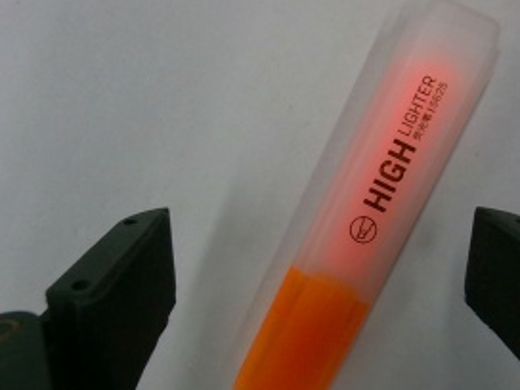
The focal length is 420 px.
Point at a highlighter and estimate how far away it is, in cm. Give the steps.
Pixel: (425, 73)
Endpoints: (325, 189), (408, 231)
Apparent size = sqrt((408 - 325)^2 + (231 - 189)^2) = 93 px
Real size: about 2.5 cm
Depth = focal length * real size / apparent size = 420 * 2.5 / 93 = 11.3 cm
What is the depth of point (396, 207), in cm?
10.6
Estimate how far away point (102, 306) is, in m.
0.064
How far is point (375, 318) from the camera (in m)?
0.119
